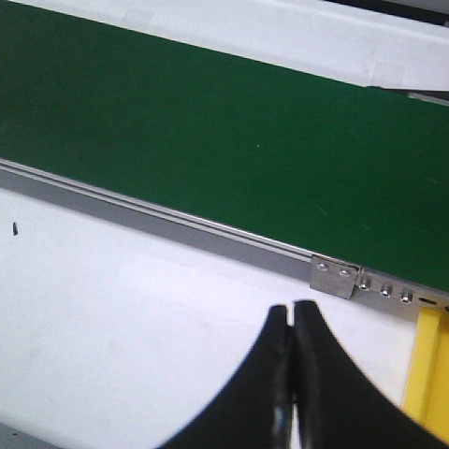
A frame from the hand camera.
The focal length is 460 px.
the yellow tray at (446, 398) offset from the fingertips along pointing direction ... 16.9 centimetres
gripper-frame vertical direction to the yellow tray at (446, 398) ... down
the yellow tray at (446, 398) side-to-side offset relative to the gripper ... right by 10.9 centimetres
